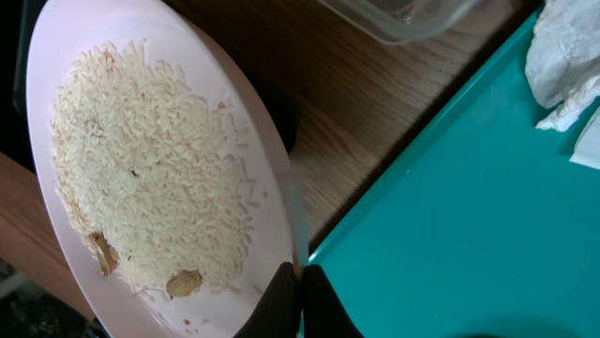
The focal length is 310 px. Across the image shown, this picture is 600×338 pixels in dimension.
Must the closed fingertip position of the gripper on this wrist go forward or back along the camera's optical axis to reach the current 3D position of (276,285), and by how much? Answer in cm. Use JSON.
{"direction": "back", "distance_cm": 1.9}

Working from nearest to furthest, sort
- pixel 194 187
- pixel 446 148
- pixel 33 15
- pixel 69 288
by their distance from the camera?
pixel 194 187
pixel 446 148
pixel 33 15
pixel 69 288

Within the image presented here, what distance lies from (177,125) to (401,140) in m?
0.167

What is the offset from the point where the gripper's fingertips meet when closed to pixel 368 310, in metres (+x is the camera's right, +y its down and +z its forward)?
(0.067, 0.102, 0.199)

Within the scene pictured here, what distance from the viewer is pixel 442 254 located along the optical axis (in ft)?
0.831

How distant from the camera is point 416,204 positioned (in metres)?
0.242

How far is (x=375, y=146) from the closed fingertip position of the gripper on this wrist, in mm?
160

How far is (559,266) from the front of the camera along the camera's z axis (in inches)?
9.21

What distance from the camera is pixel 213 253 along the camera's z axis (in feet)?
0.417

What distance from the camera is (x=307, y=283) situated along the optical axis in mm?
78

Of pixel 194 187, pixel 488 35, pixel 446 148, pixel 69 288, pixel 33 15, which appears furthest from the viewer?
pixel 69 288

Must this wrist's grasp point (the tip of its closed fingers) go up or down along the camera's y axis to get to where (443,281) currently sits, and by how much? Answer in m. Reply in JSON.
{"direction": "down", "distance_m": 0.063}

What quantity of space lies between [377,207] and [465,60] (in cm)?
12.3

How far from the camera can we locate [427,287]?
268 mm

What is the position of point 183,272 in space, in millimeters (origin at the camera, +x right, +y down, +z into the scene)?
(-52, 46, 135)

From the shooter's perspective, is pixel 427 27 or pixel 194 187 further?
pixel 427 27

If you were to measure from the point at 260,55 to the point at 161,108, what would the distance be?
131 mm

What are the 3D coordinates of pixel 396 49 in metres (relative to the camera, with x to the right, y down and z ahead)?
(0.065, -0.082, 0.207)

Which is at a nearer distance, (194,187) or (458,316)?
(194,187)

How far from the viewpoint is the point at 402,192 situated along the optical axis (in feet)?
0.791

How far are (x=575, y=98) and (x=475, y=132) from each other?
0.179 ft

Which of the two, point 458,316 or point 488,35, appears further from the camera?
point 458,316

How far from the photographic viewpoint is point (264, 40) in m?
0.225

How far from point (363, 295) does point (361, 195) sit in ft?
0.344

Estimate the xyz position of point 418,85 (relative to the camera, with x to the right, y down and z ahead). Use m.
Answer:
(0.082, -0.059, 0.212)

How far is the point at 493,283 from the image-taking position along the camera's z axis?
0.828ft

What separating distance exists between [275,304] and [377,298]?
25.1 cm
